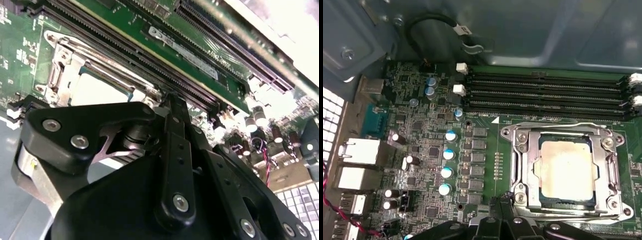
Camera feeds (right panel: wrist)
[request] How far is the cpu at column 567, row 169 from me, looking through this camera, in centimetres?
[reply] 16.6
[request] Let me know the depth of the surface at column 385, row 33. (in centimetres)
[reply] 14.9
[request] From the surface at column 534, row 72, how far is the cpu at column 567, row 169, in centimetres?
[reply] 9.0
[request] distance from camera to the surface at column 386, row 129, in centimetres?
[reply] 18.8
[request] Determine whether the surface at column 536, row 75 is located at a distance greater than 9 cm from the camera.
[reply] yes
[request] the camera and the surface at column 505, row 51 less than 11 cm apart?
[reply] no
